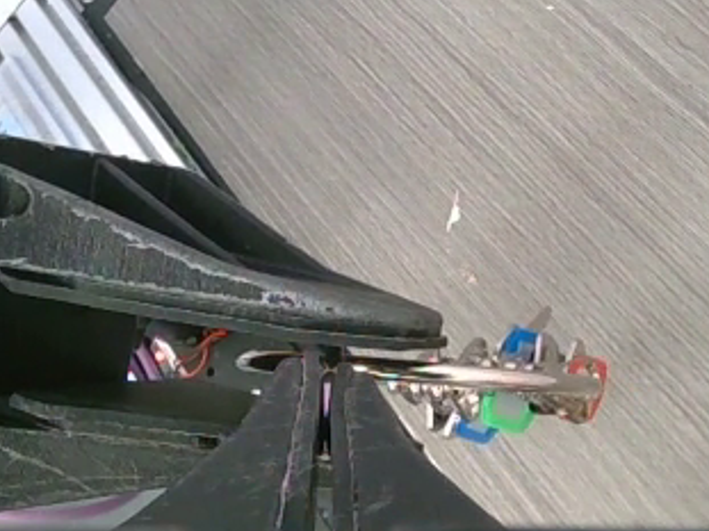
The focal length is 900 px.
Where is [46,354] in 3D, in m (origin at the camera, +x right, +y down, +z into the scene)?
(-0.065, 0.019, 0.188)

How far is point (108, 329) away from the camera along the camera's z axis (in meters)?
0.202

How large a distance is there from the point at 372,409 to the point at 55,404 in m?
0.069

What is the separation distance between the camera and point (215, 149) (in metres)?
0.599

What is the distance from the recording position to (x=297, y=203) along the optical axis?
0.562m

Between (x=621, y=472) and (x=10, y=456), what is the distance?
356 millimetres

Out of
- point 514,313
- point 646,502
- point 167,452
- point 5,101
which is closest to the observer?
point 167,452

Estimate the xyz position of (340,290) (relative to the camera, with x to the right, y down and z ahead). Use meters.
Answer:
(-0.003, 0.005, 0.166)

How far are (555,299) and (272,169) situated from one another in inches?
8.02

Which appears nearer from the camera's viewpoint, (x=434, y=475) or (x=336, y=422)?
(x=434, y=475)

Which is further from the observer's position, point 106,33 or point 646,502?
point 106,33

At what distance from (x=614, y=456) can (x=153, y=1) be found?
0.447 metres

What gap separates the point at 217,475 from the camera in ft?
0.312

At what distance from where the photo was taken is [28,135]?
0.681 m

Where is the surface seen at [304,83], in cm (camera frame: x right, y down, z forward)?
(-3.2, -11.6, 57.3)

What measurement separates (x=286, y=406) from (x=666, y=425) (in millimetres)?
360

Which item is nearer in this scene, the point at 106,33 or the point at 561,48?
the point at 561,48

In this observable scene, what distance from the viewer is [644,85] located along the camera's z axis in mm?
470

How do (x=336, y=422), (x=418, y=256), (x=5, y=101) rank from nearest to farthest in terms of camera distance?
(x=336, y=422) → (x=418, y=256) → (x=5, y=101)

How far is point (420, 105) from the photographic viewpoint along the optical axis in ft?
1.741

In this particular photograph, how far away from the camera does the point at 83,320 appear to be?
195 mm

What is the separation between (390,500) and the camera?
8.9 cm

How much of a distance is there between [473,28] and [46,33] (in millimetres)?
352
